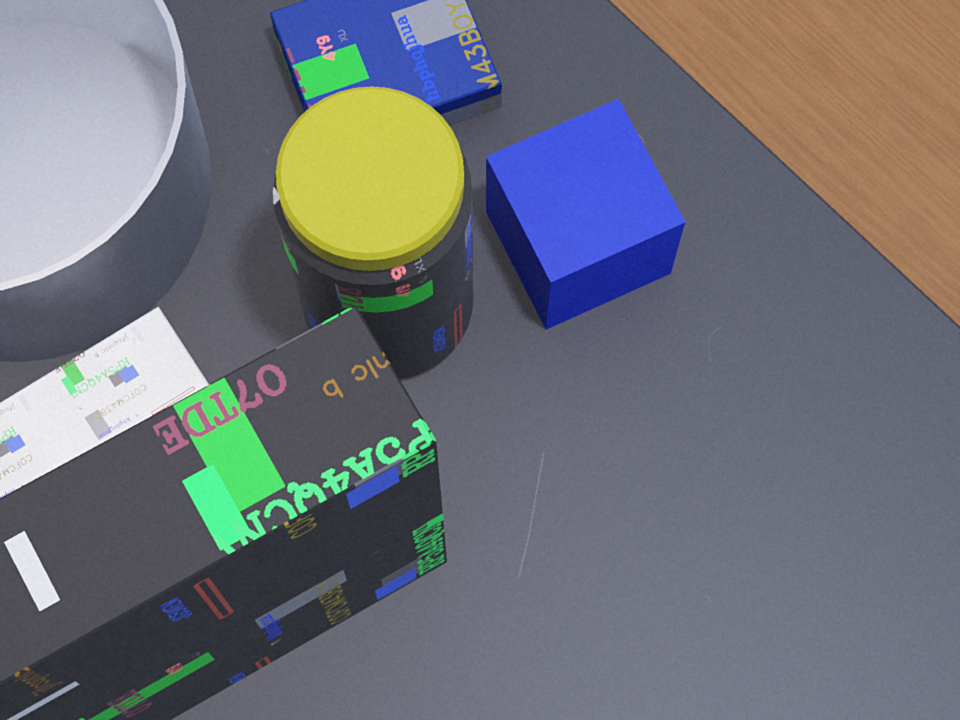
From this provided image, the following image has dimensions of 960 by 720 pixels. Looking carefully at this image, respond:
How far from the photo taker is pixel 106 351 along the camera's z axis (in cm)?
73.3

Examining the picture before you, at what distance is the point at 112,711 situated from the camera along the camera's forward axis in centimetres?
69.0

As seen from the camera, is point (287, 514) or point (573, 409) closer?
point (287, 514)

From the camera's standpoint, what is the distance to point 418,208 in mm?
674

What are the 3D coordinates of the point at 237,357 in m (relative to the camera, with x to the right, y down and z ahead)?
(-0.105, -0.001, 0.811)

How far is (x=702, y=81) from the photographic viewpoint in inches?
66.96

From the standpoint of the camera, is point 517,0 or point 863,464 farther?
point 517,0

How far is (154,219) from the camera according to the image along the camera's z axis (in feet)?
2.47

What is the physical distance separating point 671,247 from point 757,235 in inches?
2.33

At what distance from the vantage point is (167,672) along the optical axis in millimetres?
682

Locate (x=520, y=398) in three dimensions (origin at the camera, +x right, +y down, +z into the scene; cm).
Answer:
(1.7, 1.7, 80.5)

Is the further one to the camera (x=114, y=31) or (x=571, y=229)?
(x=114, y=31)

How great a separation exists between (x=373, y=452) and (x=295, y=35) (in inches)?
11.65

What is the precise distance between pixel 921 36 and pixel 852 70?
74mm

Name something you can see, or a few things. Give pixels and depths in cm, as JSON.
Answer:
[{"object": "block", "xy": [582, 213], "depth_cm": 76.5}]

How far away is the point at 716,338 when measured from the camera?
0.81 meters

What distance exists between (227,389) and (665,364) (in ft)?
0.87

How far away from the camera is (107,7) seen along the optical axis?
0.82 meters
